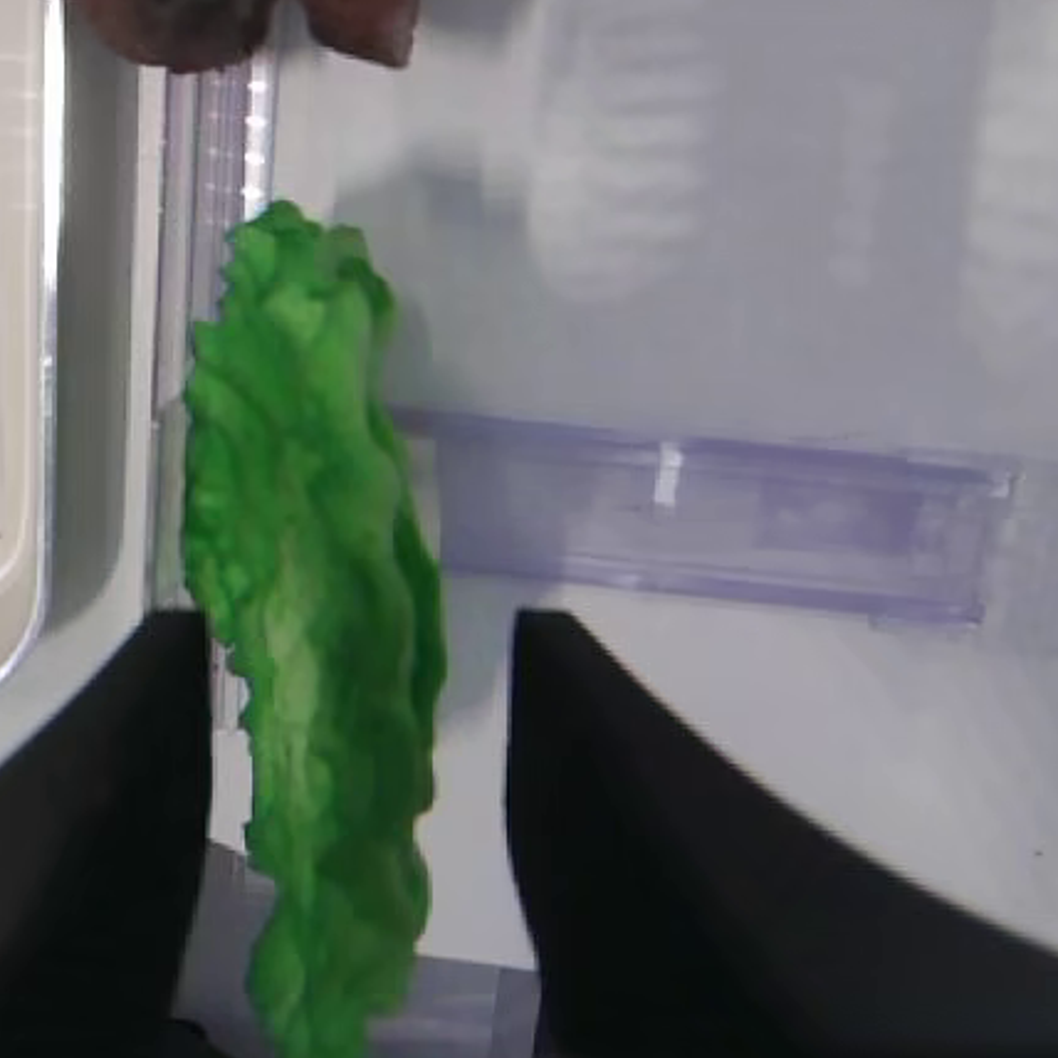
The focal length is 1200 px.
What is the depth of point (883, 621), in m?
0.250
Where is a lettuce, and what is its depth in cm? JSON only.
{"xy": [317, 705], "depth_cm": 16.7}
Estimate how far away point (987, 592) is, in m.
0.246
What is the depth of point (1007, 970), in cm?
6.1
